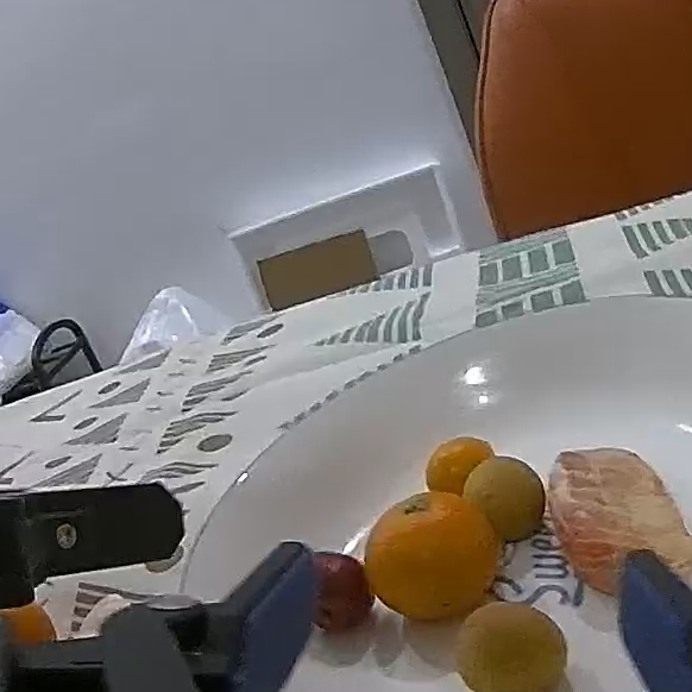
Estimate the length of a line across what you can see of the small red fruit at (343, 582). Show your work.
Real span ≈ 2.4 cm
Edge pixels: (342, 633), (345, 554)
Apparent span = √((345 - 342)² + (633 - 554)²) = 79 px
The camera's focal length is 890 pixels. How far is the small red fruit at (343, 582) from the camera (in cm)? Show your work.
Depth = focal length · real span / apparent span = 890 · 2.4 / 79 = 27.0 cm
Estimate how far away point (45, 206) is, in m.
1.836
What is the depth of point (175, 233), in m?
1.843
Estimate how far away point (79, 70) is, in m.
1.698
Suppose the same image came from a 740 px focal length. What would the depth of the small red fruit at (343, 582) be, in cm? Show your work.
Depth = focal length · real span / apparent span = 740 · 2.4 / 79 = 22.5 cm
